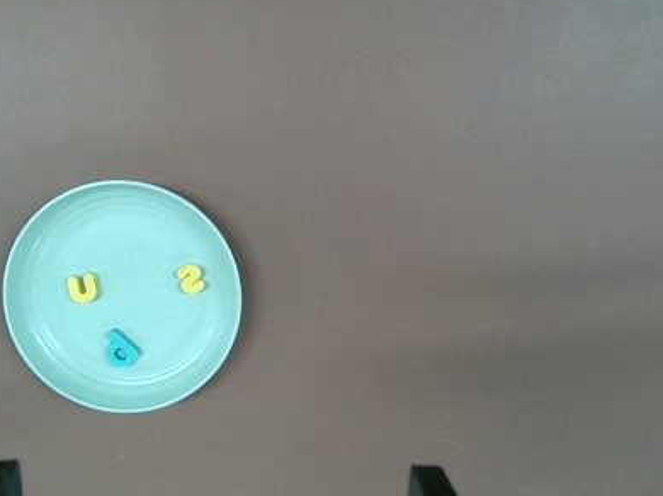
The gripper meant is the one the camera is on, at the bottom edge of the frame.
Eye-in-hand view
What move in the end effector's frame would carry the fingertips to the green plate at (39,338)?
Left: 17.9 centimeters, down: 7.2 centimeters, forward: 40.0 centimeters
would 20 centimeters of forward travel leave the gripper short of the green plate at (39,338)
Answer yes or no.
Yes
